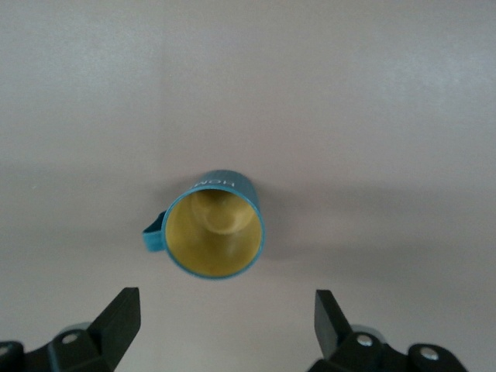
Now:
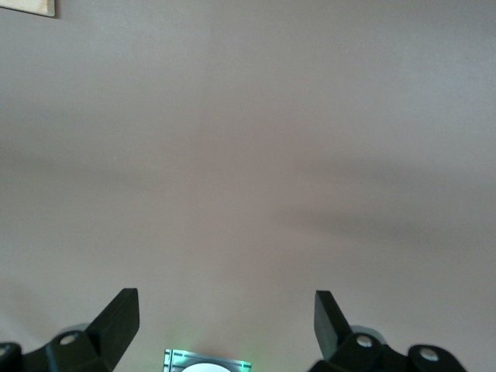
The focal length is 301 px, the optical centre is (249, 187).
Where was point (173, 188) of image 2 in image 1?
[128, 226]
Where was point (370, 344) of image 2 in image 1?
on the gripper
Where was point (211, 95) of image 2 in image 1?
[175, 72]
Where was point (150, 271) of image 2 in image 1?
hidden
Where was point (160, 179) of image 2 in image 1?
[108, 213]
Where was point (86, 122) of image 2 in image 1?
out of view
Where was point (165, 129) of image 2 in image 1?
[107, 134]
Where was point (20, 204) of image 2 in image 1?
out of view
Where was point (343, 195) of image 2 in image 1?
[395, 211]
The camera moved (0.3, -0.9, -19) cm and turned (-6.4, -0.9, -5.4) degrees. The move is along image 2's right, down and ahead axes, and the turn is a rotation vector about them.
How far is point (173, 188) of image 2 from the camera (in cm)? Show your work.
Match in image 1: (128, 226)
Lens distortion: small
Corrected for the turn = (128, 226) rotated by (6.4, 0.9, 5.4) degrees = (133, 181)
Parallax in x = 133 − 173 = -40 px
Pixels from centre = 133 − 249 = -116 px
Depth = (focal length × move right − pixels from centre × move ahead) / parallax = (301 × 0.3 − (-116) × (-19)) / (-40) = (90.3 − 2204) / (-40) = -2113.7 / (-40) = 52.8 cm
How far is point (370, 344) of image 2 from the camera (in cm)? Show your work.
Match in image 1: it moves with the camera, so can't triangulate
Estimated depth ≈ 10.1 cm
